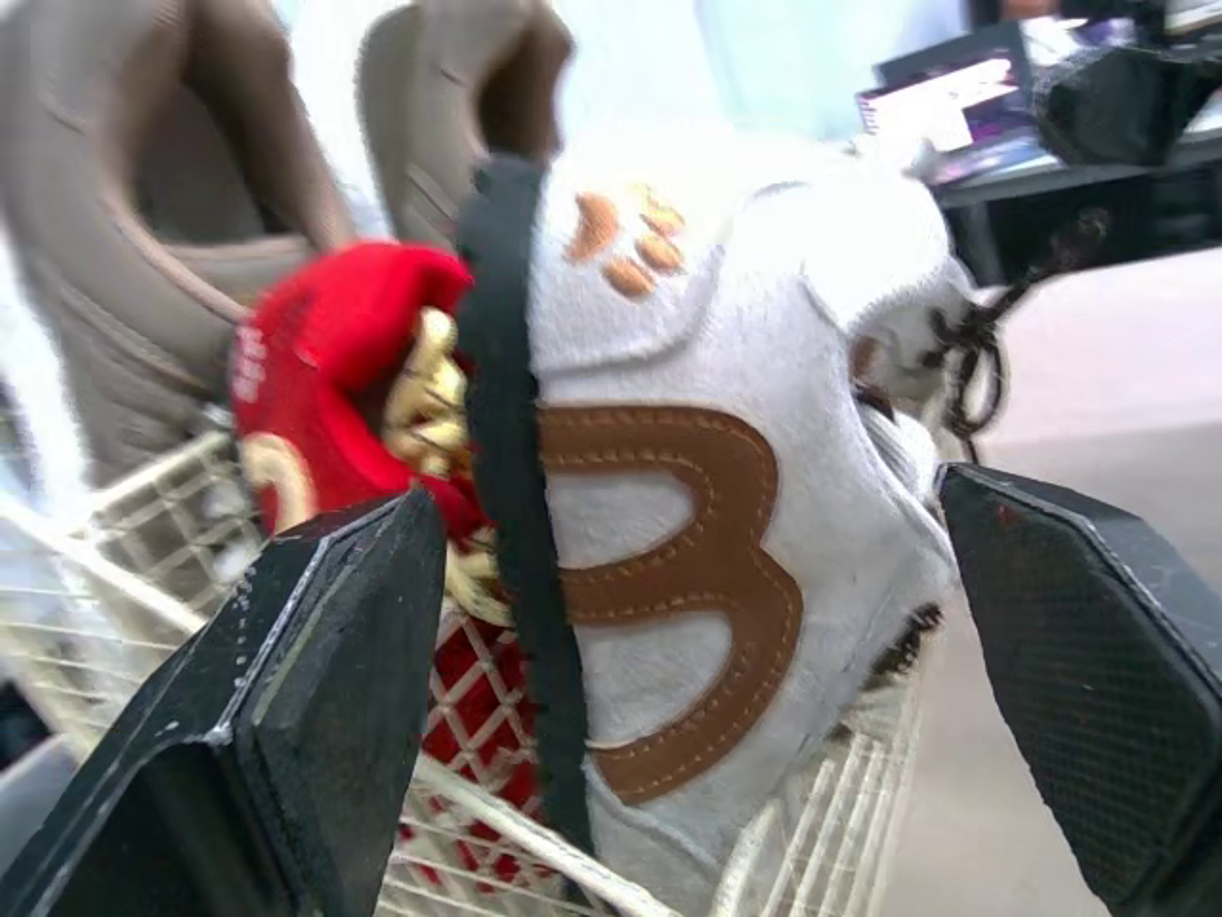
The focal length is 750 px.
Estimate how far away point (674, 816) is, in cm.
12.5
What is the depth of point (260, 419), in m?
0.157
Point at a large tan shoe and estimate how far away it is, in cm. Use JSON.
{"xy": [125, 285], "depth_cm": 16.3}
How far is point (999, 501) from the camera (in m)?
0.086
